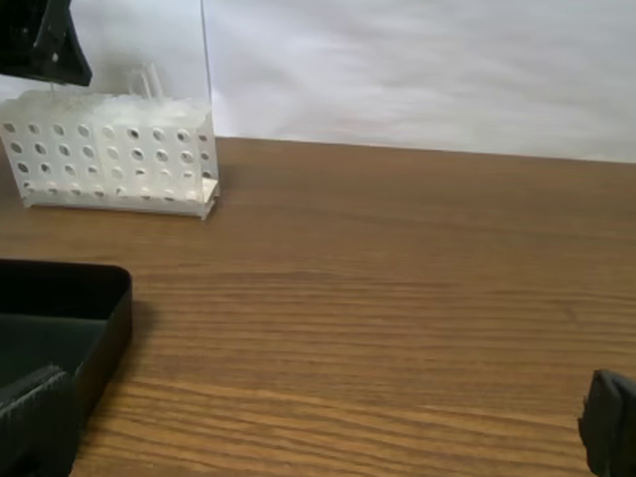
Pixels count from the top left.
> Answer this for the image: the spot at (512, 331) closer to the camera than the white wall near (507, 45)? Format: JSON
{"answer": true}
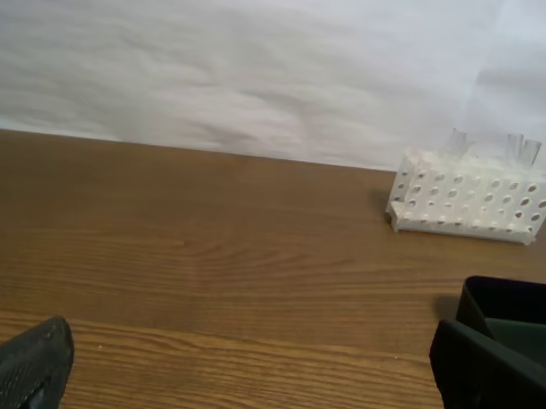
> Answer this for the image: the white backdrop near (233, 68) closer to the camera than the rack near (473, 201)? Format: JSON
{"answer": false}
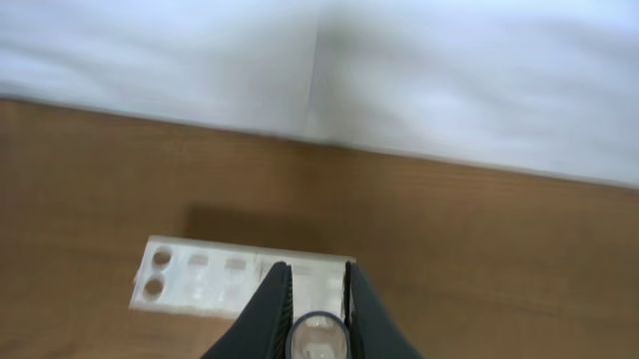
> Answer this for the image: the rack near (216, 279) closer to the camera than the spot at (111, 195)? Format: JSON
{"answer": true}
